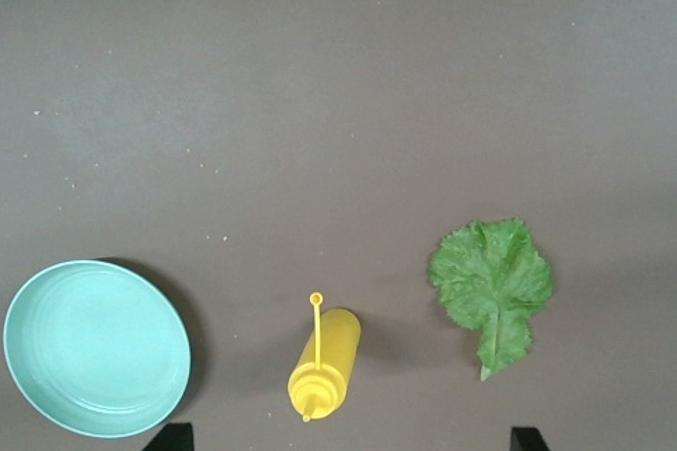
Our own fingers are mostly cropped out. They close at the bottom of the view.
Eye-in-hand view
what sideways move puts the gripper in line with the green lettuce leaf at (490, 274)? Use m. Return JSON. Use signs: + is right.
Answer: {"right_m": 0.11}
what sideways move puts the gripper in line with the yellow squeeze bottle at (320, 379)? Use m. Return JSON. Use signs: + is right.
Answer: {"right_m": -0.03}
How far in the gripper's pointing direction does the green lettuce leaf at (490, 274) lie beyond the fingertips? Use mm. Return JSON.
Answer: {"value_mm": 380}
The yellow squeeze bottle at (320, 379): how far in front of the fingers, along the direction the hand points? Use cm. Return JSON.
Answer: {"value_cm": 12}
